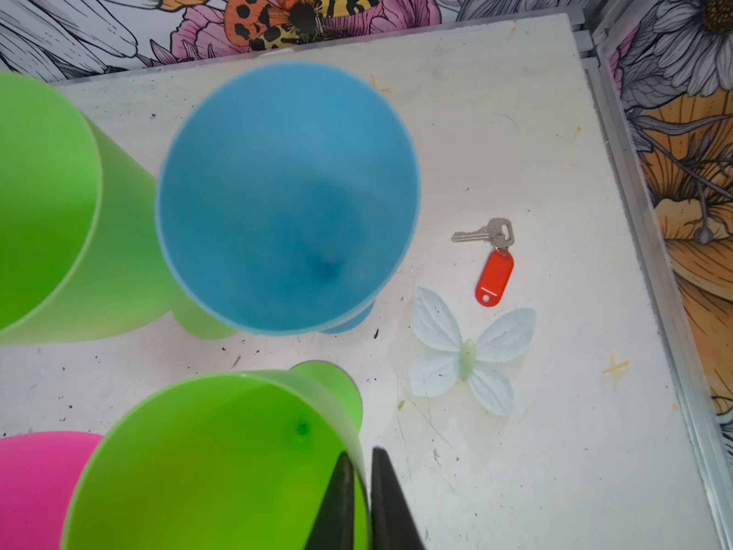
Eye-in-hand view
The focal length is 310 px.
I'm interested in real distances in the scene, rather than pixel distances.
Can you measure point (620, 289) to point (102, 318)?
Answer:
About 35.0 cm, straight-line.
What is the distance between the camera and point (620, 289)?
Answer:
26.5 cm.
Depth reading at point (491, 342)?
Answer:
25.4 cm from the camera.
Which is at less depth: point (556, 411) or point (667, 173)?
Answer:
Point (556, 411).
